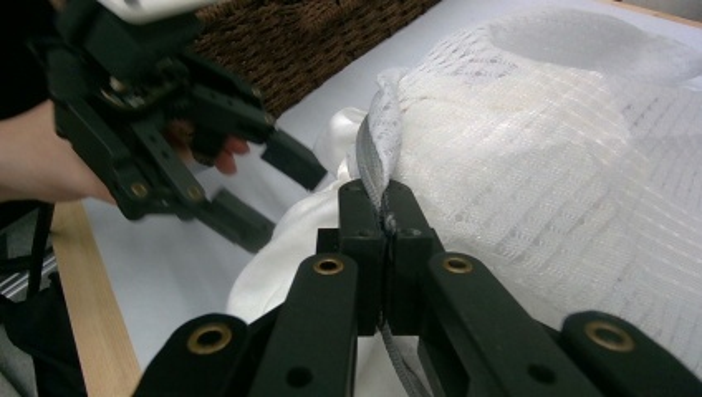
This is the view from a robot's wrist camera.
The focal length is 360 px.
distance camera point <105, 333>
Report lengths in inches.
11.1 in
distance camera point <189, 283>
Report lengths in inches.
10.7 in
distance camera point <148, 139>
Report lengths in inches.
6.5 in
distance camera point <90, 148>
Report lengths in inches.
6.3 in
